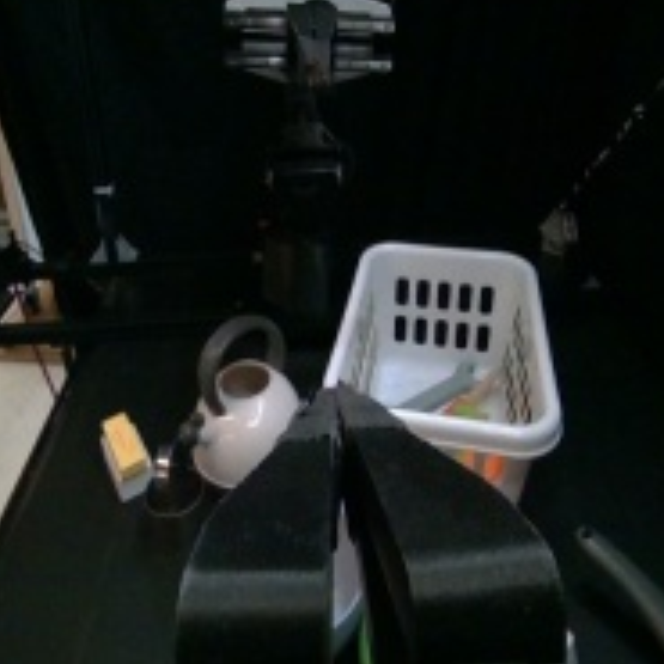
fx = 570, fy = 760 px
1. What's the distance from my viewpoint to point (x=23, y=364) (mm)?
I'd say 1898 mm.
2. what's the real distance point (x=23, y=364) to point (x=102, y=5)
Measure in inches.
57.0 in or so.
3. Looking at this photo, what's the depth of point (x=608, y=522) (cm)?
Roughly 54.3 cm from the viewpoint.
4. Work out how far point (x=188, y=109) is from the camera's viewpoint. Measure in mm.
Somewhere near 796 mm.
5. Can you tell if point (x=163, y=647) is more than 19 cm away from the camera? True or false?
True.
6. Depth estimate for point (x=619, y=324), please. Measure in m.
Depth: 0.825 m.
